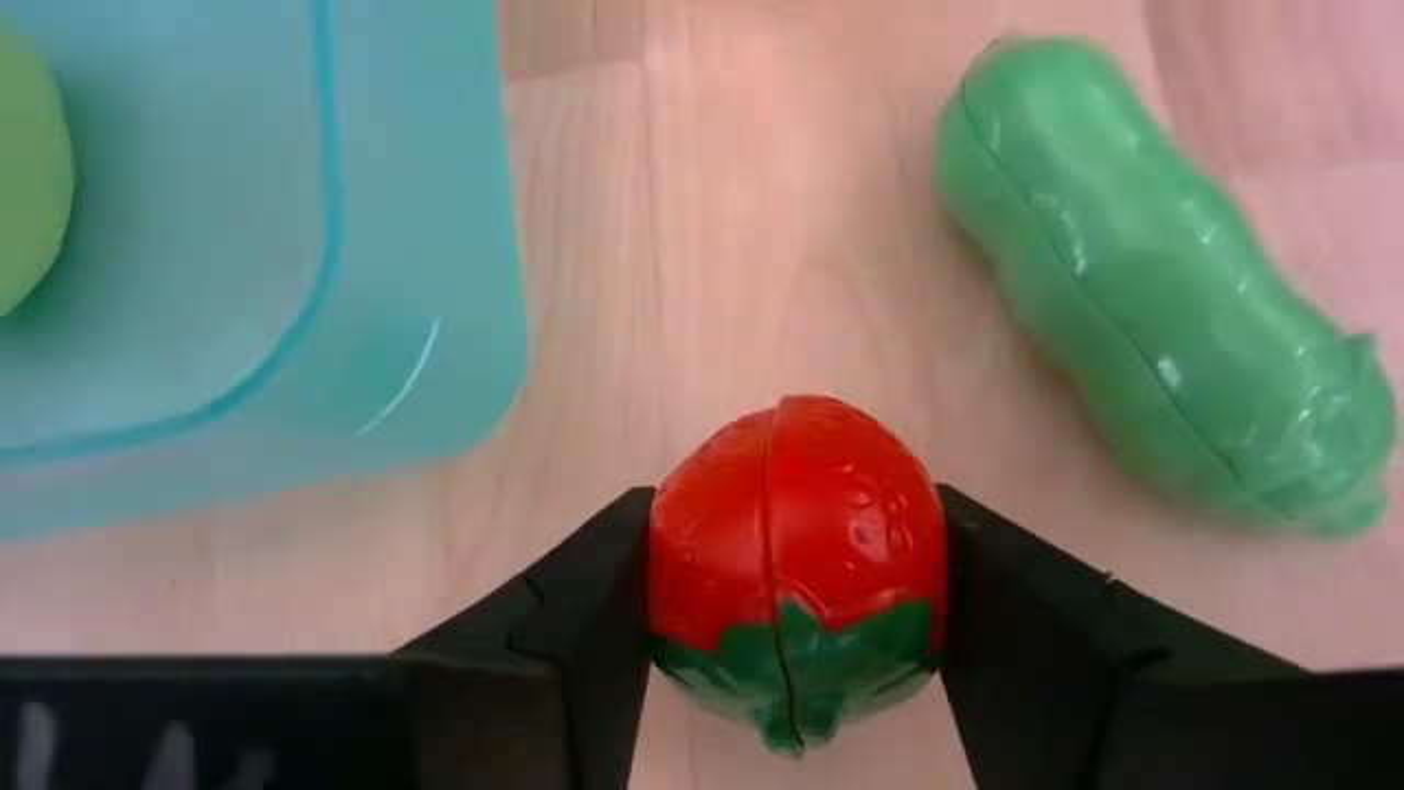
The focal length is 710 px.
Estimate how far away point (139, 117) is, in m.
0.153
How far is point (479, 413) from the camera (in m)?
0.130
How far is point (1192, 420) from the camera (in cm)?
9.2
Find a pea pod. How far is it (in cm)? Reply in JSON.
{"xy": [1231, 387], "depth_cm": 8.5}
